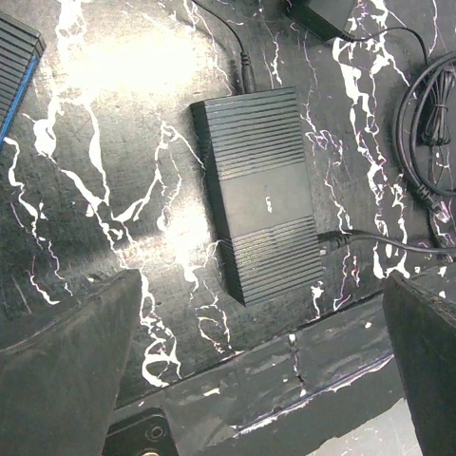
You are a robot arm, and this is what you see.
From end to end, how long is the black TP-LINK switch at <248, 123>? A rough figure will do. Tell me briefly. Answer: The longest side of the black TP-LINK switch at <248, 123> is approximately 14 cm.
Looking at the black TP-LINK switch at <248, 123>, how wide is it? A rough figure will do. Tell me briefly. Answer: The black TP-LINK switch at <248, 123> measures 7 cm across.
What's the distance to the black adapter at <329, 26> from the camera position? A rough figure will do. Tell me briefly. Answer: The distance between the lens and the black adapter at <329, 26> is 28 cm.
